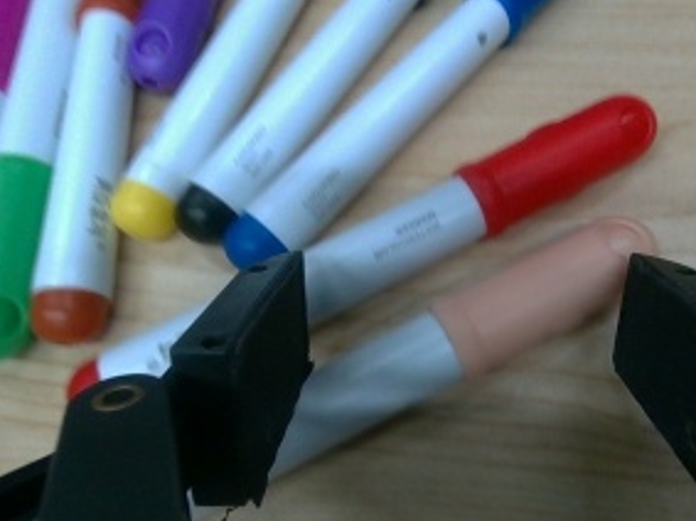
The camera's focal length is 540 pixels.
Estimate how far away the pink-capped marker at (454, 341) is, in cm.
10.8
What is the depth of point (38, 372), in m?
0.119
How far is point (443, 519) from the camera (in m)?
0.101
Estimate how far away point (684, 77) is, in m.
0.138
